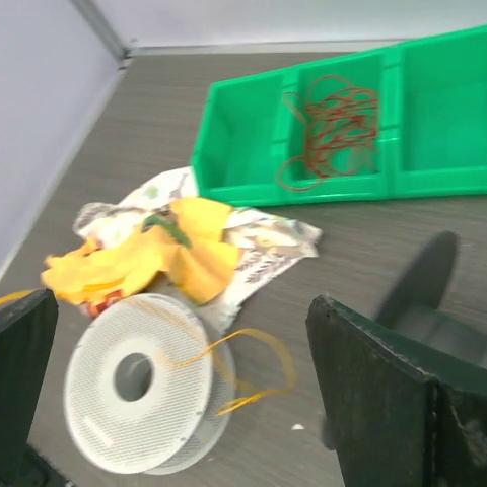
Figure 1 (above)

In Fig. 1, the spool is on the left.
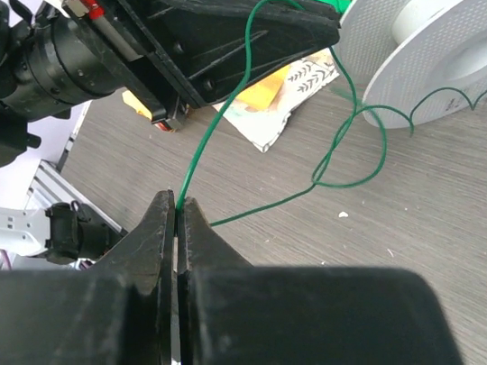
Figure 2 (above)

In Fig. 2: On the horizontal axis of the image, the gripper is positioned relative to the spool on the left.
